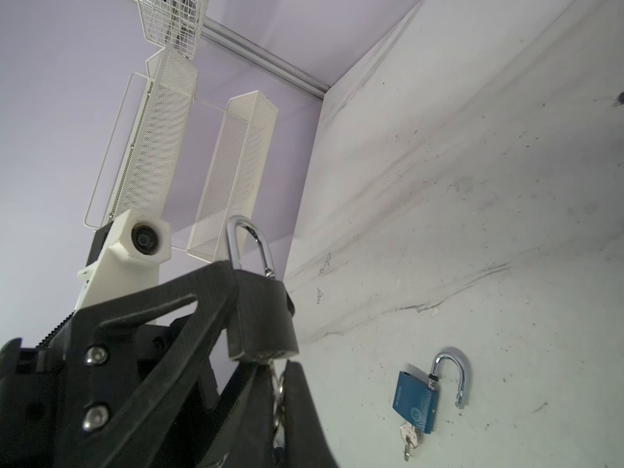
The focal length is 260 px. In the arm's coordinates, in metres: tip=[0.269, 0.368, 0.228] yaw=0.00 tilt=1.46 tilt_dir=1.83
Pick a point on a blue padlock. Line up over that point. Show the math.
Blue padlock: pixel (416, 405)
Where the gripper would land: (273, 376)
Error right in the image ~ -0.110 m, after correcting for the viewing angle (in raw pixels, the point is right of the landing spot)
Error up in the image ~ 0.037 m, after correcting for the viewing angle (in raw pixels, the point is below the landing spot)
Image right, in the arm's axes = (cos(yaw), sin(yaw)) = (cos(0.00), sin(0.00)) = (1.000, 0.000)
Image up, in the arm's axes = (-sin(yaw), cos(yaw)) = (0.000, 1.000)
Move = error right * image right + error up * image up = -0.110 * (1.000, 0.000) + 0.037 * (0.000, 1.000) = (-0.110, 0.037) m
Target = tip + move = (0.269, 0.368) + (-0.110, 0.037) = (0.159, 0.405) m
Distance to move = sqrt((-0.110)**2 + 0.037**2) = 0.116 m
Lined up to begin with (within 0.02 m)? 0.116 >= 0.02, so no
